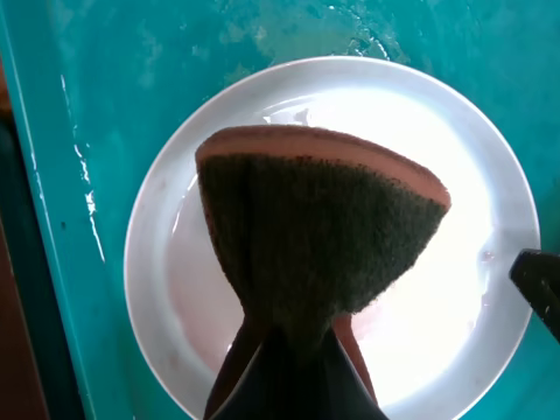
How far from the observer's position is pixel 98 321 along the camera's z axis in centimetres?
18.4

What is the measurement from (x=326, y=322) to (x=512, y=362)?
0.18m

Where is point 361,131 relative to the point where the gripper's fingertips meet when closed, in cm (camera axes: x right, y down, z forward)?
(3.5, -7.2, 8.4)

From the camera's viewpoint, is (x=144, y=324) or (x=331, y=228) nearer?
(x=331, y=228)

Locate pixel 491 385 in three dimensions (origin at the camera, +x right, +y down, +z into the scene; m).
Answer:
(0.113, 0.093, 0.194)

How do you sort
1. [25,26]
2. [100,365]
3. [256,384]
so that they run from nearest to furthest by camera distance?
[256,384]
[25,26]
[100,365]

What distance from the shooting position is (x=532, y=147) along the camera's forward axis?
0.603 feet

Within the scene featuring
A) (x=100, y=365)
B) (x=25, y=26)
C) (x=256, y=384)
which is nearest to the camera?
(x=256, y=384)

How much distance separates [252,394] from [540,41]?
8.22 inches

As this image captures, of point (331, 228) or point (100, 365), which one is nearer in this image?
point (331, 228)

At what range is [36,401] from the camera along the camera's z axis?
0.635 feet

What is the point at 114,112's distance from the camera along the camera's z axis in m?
0.18

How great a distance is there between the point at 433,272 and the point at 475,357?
0.174 feet

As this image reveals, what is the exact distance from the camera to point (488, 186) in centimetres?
18.6

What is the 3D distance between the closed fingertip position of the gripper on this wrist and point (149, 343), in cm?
11.9

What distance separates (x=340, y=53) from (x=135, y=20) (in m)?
0.09

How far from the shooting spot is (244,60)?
0.17 metres

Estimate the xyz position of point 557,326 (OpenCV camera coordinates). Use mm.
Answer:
(112, 47, 145)

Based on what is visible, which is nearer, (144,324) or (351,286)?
(351,286)

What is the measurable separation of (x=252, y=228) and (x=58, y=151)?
5.23 inches

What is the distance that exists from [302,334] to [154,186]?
0.405 feet

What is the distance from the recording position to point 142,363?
0.19m

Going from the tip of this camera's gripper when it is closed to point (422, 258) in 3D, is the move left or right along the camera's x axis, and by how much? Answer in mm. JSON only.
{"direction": "right", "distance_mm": 69}

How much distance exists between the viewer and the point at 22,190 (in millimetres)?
165

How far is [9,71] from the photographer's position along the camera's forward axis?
16.2 centimetres

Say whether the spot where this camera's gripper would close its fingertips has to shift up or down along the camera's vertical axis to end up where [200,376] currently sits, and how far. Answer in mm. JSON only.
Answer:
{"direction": "down", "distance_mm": 51}

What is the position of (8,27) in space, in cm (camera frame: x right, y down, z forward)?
(-11.1, -7.5, 16.0)
